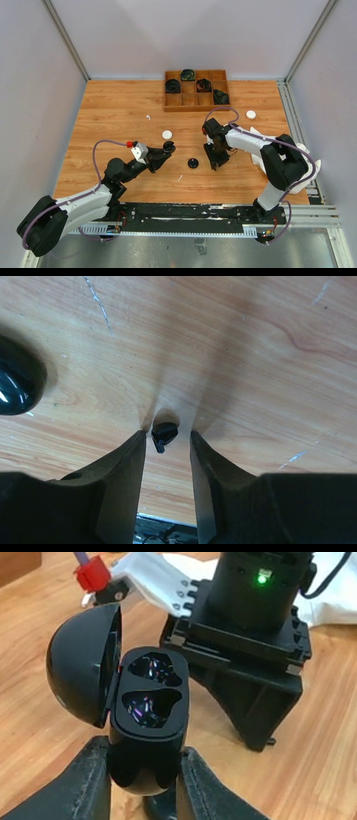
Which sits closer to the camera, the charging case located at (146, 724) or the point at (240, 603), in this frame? charging case located at (146, 724)
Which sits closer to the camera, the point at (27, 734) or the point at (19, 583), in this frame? point at (27, 734)
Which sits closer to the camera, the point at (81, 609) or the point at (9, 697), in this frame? point at (9, 697)
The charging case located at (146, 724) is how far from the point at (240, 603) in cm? 19.8
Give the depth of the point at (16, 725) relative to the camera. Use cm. 36.4
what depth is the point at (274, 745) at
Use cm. 39.0
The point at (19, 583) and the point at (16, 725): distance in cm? 21.8
